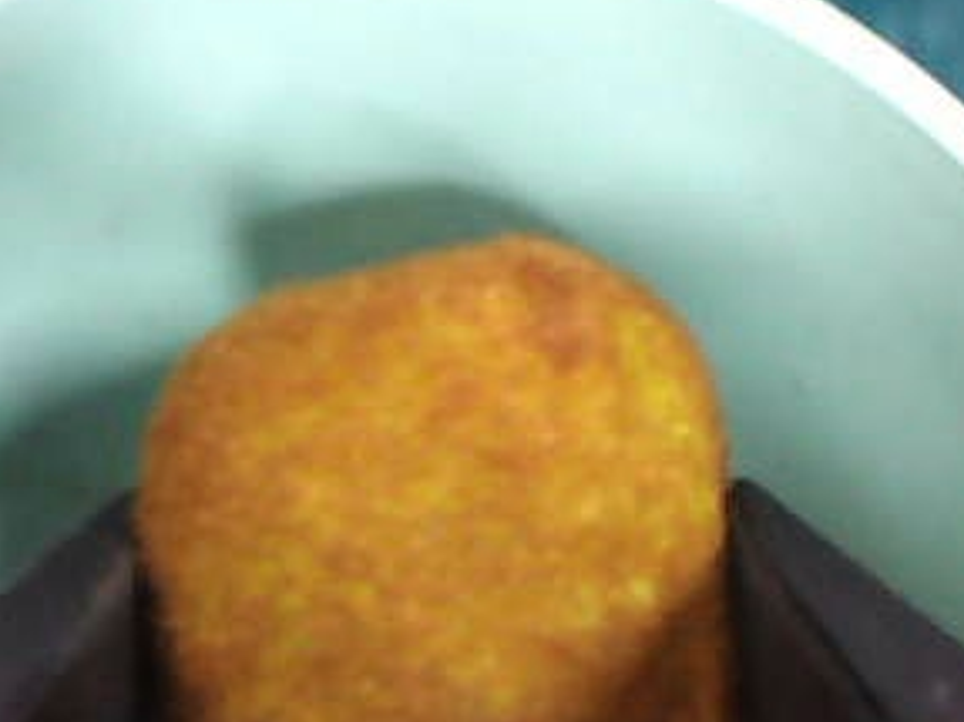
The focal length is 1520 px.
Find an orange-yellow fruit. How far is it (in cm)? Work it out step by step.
Location: (438, 599)
Edges: (142, 602), (727, 602)
Size in the image = 727 - 142 = 585 px
Physical size ≈ 4.1 cm
Distance = focal length · physical size / size in the image = 1520 · 4.1 / 585 = 10.7 cm
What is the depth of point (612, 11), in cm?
11.8
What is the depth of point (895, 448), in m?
0.127
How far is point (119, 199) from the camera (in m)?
0.136
